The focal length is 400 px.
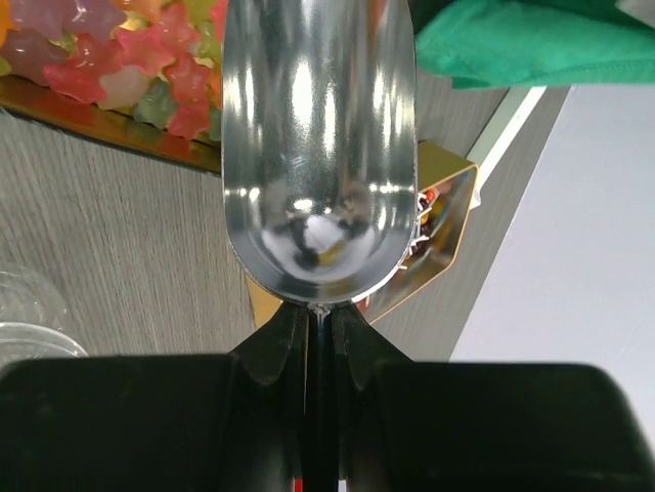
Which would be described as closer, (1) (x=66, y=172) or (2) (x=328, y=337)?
(2) (x=328, y=337)

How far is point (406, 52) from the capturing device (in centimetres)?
10.9

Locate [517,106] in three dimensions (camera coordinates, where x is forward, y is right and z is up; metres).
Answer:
(0.375, 0.177, 0.131)

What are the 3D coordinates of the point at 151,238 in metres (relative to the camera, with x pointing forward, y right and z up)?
(0.220, -0.098, 0.004)

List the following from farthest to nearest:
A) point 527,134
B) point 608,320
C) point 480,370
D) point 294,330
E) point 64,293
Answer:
point 608,320 > point 527,134 > point 64,293 > point 294,330 > point 480,370

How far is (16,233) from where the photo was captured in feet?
0.576

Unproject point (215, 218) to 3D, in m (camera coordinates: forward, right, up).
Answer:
(0.241, -0.068, 0.016)

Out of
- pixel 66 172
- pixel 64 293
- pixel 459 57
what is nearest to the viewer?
pixel 66 172

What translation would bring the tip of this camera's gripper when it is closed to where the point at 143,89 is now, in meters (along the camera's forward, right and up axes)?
(0.018, -0.075, 0.083)

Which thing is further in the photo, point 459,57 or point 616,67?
point 459,57

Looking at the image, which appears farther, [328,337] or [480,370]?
[328,337]

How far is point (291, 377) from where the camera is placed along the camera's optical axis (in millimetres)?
75

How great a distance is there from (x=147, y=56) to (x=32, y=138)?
58 mm

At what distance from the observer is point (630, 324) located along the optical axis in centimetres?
49.4

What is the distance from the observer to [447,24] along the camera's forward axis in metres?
0.217

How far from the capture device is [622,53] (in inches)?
7.13

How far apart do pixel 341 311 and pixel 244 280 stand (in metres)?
0.185

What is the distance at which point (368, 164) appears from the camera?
0.110m

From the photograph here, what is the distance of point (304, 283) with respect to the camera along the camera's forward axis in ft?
0.371

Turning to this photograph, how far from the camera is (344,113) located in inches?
4.21

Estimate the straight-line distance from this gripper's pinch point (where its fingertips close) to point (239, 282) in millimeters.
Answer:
146

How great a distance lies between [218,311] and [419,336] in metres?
0.366

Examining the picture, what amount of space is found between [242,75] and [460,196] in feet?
0.941

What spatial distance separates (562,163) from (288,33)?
509 millimetres

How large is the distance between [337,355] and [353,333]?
0.013 metres

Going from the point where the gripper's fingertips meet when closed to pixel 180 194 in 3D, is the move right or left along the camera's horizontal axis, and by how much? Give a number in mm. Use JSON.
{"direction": "left", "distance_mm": 78}

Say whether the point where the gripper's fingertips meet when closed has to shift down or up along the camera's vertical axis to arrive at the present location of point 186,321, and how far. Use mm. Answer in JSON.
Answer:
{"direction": "down", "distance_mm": 33}
